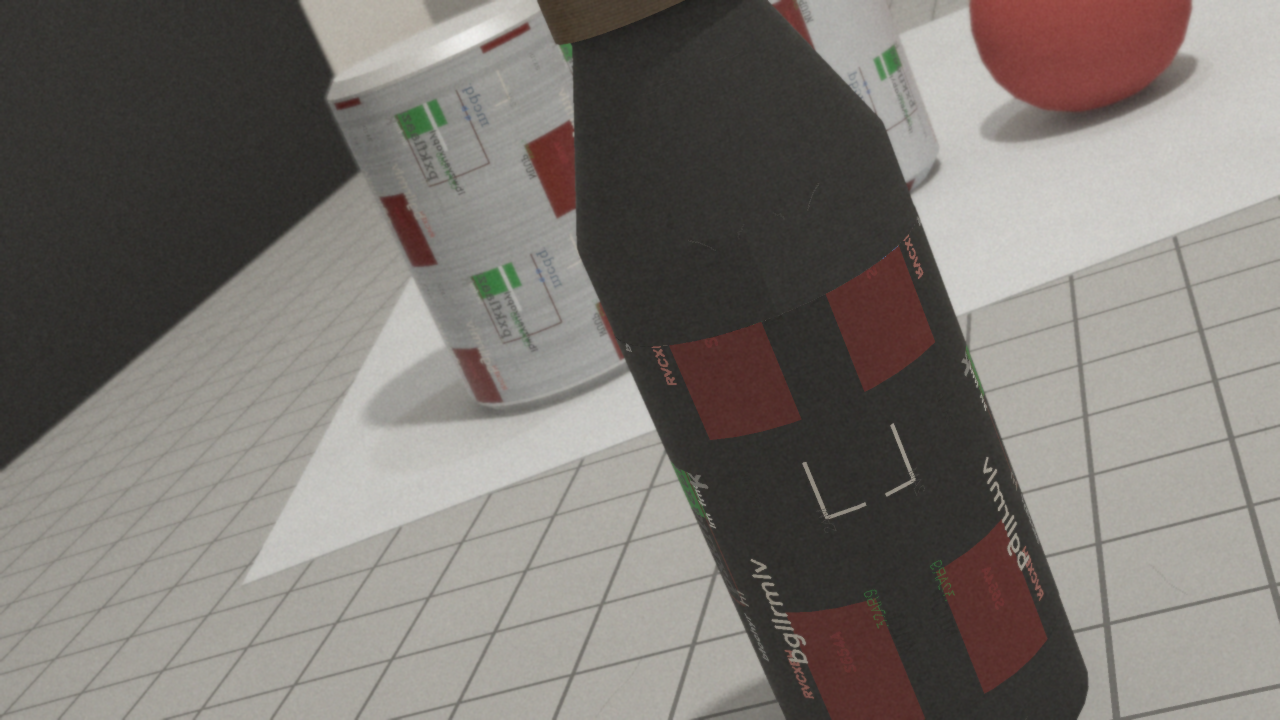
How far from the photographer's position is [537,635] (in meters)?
0.350

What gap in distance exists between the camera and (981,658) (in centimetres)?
23.7

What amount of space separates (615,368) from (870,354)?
0.263 meters

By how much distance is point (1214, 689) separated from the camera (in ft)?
0.796

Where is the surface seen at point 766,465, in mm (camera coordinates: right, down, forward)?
(18, 15, 227)

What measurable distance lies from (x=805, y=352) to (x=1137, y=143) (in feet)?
0.996

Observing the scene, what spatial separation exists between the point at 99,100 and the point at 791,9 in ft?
2.342

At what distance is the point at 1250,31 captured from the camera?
1.798 ft

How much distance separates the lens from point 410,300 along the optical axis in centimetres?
68.8

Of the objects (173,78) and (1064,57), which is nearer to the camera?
(1064,57)

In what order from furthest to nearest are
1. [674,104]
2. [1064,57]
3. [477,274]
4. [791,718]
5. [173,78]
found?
[173,78] > [1064,57] > [477,274] > [791,718] > [674,104]

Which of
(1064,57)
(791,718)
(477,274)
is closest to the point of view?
(791,718)

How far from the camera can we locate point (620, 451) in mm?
430

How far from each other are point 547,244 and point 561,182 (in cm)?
1.8

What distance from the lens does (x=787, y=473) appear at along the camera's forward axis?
0.227 m

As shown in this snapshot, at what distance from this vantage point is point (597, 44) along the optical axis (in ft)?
0.724

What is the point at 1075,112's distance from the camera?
54.4 cm

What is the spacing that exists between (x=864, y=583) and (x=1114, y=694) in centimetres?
5.0

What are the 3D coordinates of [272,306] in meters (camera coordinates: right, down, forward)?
(-0.181, -0.026, 0.800)

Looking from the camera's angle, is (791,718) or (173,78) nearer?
(791,718)

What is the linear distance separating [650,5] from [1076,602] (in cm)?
13.2

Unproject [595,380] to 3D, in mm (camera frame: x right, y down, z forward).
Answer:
(-13, 6, 482)
